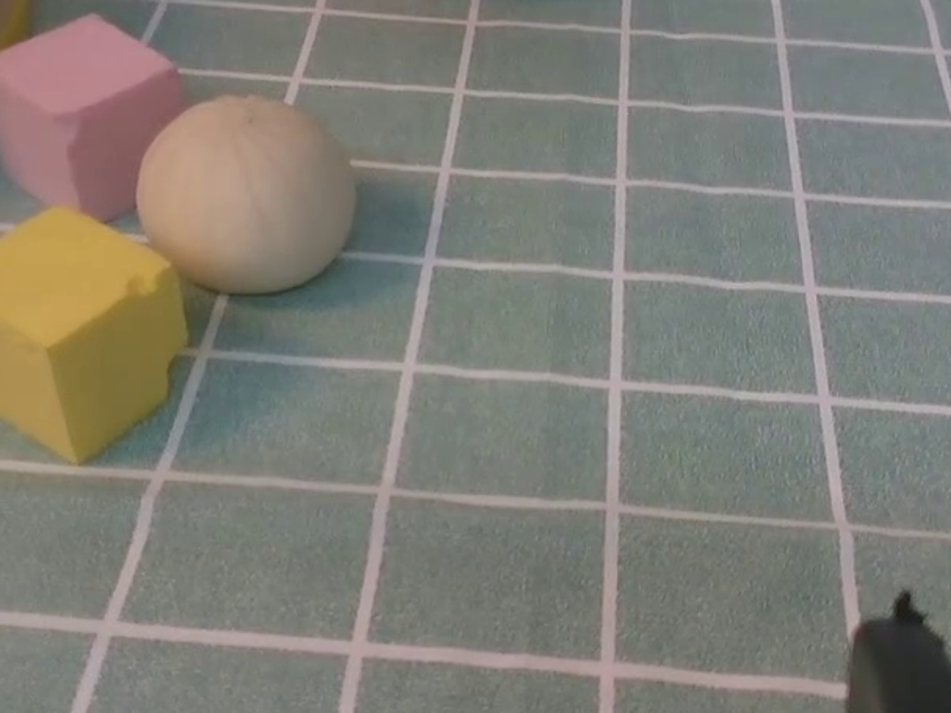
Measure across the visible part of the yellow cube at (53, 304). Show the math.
Actual size: about 4.9 cm
Opposite edges: (10, 232), (129, 427)
Size in pixels = sqrt((129 - 10)^2 + (427 - 232)^2) = 228 px
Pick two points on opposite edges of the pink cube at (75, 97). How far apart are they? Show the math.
Actual size: about 4.9 cm
Opposite edges: (27, 191), (112, 26)
Size in pixels = sqrt((112 - 27)^2 + (191 - 26)^2) = 186 px
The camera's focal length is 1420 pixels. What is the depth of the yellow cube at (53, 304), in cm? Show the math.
Distance from the camera = focal length * actual size / size in pixels = 1420 * 4.9 / 228 = 30.5 cm
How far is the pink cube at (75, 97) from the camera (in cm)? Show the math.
Distance from the camera = focal length * actual size / size in pixels = 1420 * 4.9 / 186 = 37.4 cm
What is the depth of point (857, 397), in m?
0.331
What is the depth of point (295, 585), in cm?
28.7
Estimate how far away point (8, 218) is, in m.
0.371
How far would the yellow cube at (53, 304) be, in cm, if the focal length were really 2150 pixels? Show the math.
Distance from the camera = focal length * actual size / size in pixels = 2150 * 4.9 / 228 = 46.2 cm
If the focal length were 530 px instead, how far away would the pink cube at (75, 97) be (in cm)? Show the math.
Distance from the camera = focal length * actual size / size in pixels = 530 * 4.9 / 186 = 14.0 cm
